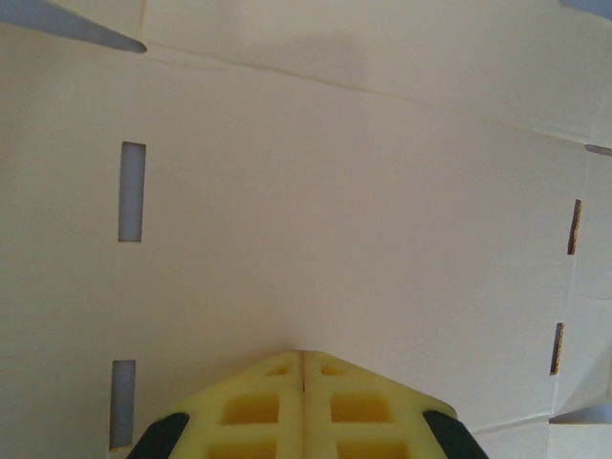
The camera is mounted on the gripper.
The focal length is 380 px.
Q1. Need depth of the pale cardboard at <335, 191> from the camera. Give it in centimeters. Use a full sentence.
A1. From where the picture was taken, the pale cardboard at <335, 191> is about 9.5 cm away.

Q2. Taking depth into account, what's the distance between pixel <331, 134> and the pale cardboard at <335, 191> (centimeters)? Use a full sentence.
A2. The actual distance between pixel <331, 134> and the pale cardboard at <335, 191> is close to 1.4 cm.

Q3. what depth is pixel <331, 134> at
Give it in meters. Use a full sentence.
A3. The z-distance from the camera to pixel <331, 134> is 0.093 m.

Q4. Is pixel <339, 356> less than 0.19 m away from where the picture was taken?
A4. yes

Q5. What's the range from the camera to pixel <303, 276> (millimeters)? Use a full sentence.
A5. Pixel <303, 276> appears at a camera distance of 95 mm.

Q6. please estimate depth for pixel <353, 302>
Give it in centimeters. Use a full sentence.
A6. The distance between the lens and pixel <353, 302> is 10.1 cm.

